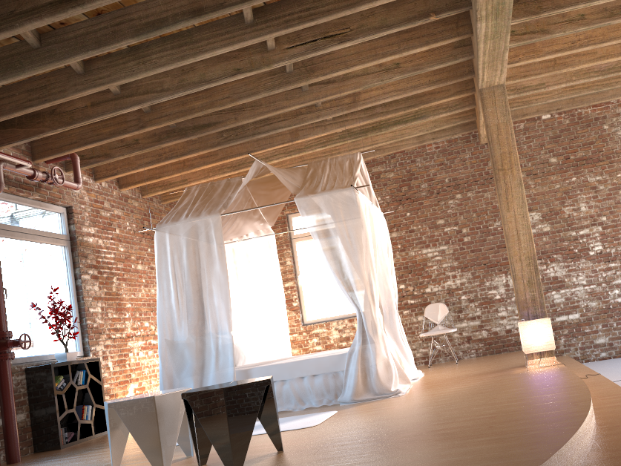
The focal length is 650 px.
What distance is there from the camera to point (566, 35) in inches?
289

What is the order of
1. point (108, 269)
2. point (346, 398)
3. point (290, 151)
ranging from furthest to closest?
1. point (290, 151)
2. point (108, 269)
3. point (346, 398)

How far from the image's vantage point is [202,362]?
6821mm

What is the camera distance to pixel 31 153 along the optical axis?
7.57 meters

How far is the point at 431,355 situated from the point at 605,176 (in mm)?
3633

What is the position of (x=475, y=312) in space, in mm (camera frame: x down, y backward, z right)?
(1175, -9549, 2459)

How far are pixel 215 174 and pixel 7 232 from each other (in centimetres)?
318

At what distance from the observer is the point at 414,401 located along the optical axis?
5526mm

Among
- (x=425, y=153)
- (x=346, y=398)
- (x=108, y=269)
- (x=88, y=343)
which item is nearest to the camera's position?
(x=346, y=398)

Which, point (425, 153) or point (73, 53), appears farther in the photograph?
point (425, 153)

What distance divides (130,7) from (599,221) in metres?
6.97

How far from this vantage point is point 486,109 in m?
7.25

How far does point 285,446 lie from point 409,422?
2.84ft

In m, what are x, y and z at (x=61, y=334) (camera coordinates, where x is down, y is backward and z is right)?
(1.07, -7.06, -2.61)

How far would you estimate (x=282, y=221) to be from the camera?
10.5 m

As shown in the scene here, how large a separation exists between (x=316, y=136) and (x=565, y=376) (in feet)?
15.0

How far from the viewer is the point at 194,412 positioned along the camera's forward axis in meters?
3.86

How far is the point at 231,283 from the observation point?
28.9ft

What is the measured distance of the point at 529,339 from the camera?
256 inches

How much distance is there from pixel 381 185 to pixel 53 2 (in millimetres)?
6087

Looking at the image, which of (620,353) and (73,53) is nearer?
(73,53)

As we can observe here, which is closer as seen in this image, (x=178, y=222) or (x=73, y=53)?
(x=73, y=53)

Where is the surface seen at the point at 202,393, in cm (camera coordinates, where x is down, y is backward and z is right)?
(94, -384, -62)
